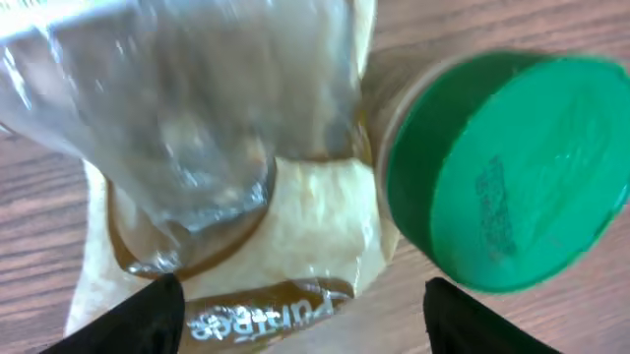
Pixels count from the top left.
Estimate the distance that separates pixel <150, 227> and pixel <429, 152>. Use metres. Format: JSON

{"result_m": 0.109}

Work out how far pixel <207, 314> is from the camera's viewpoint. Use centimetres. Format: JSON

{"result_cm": 12.3}

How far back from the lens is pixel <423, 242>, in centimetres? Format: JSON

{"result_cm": 8.5}

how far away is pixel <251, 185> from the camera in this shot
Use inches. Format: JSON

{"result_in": 4.6}

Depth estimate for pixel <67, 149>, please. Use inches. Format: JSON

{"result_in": 4.9}

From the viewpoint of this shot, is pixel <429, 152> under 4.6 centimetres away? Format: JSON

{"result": false}

